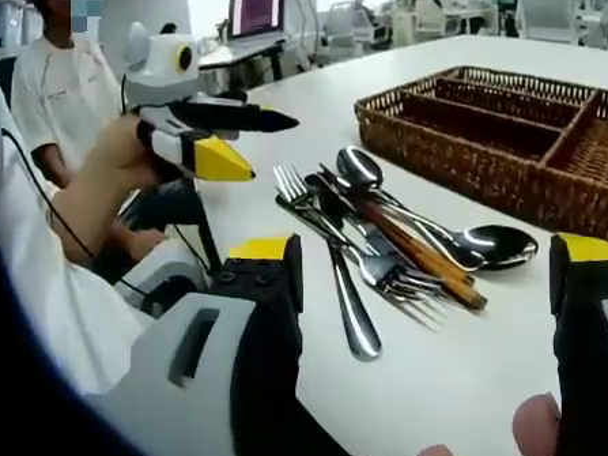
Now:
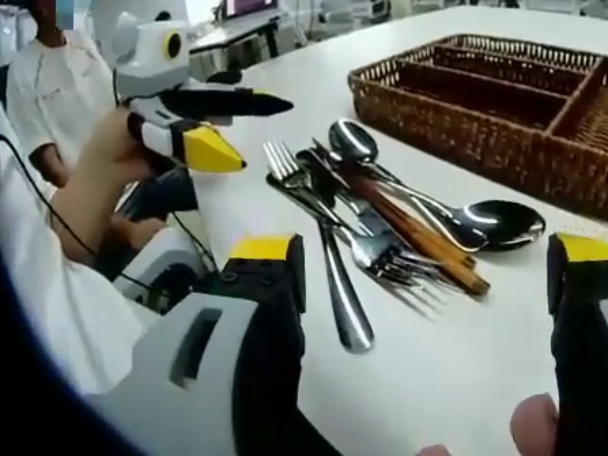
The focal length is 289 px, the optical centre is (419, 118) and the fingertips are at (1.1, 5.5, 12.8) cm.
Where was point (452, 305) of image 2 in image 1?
[453, 318]
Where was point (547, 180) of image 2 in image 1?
[541, 207]
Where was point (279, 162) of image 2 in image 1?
[288, 185]
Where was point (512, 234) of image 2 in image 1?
[508, 255]
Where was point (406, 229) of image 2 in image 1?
[410, 249]
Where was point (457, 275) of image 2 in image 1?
[457, 291]
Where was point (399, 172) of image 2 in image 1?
[403, 198]
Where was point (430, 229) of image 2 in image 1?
[432, 250]
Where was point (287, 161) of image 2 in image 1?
[296, 184]
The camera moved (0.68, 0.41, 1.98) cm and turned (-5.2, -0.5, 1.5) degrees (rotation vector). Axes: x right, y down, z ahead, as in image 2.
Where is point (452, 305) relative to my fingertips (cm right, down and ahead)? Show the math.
Same point in image 1: (453, 318)
Lens distortion: too large to triangulate
Estimated depth ≈ 14.0 cm
Right of the camera ≈ 1.9 cm
Down from the camera ≈ 10.8 cm
From the fingertips = (right, down, depth) - fingertips = (1.9, 10.8, 14.0) - (1.1, 5.5, 12.8) = (0.8, 5.3, 1.2) cm
Would closing now pinch that exact spot? no
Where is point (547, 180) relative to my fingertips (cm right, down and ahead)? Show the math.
Same point in image 1: (541, 207)
Lens distortion: too large to triangulate
Estimated depth ≈ 19.9 cm
Right of the camera ≈ 9.7 cm
Down from the camera ≈ 4.7 cm
From the fingertips = (right, down, depth) - fingertips = (9.7, 4.7, 19.9) - (1.1, 5.5, 12.8) = (8.6, -0.8, 7.1) cm
Would closing now pinch that exact spot? no
